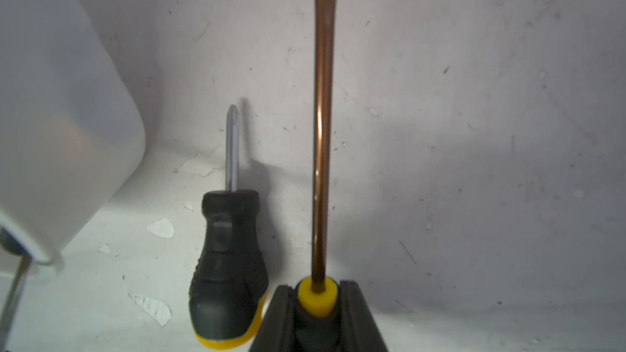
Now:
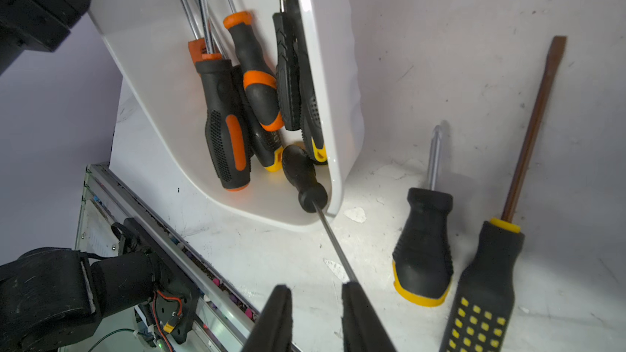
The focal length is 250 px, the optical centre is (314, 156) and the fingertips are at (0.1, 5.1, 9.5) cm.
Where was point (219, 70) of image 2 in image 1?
out of view
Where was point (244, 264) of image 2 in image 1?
[24, 320]
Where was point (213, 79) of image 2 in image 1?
out of view
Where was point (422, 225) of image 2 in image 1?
[217, 243]
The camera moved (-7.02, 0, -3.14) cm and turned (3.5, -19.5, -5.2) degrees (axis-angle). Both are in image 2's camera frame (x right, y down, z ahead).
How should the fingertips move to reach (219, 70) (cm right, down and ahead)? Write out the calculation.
Match in image 1: out of view, so can't triangulate
Depth by eye ≈ 17.6 cm
Right of the camera ≈ -6.7 cm
Down from the camera ≈ -5.7 cm
From the fingertips = (right, down, depth) - fingertips = (-6.7, -5.7, 17.6) - (0.1, 5.1, 9.5) = (-6.8, -10.8, 8.1) cm
If I closed now, would that point be between the fingertips? no
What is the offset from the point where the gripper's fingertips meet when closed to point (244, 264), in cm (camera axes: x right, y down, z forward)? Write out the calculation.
Match in image 1: (24, 320)
Lens distortion: small
With the camera's turn undone = (24, 320) rotated by (-3.5, 19.5, 5.2) degrees = (156, 278)
Parallax in x = 156 - 244 = -88 px
Pixels from centre = 156 - 314 = -158 px
Depth = (focal length × move right - pixels from centre × move ahead) / parallax = (250 × (-7.02) - (-158) × (-3.14)) / (-88) = (-1755 - 496.12) / (-88) = -2251.12 / (-88) = 25.6 cm
Right of the camera ≈ -7.3 cm
Down from the camera ≈ 10.3 cm
From the fingertips = (right, down, depth) - fingertips = (-7.3, 10.3, 25.6) - (0.1, 5.1, 9.5) = (-7.4, 5.2, 16.1) cm
If I closed now, would that point be between the fingertips? no
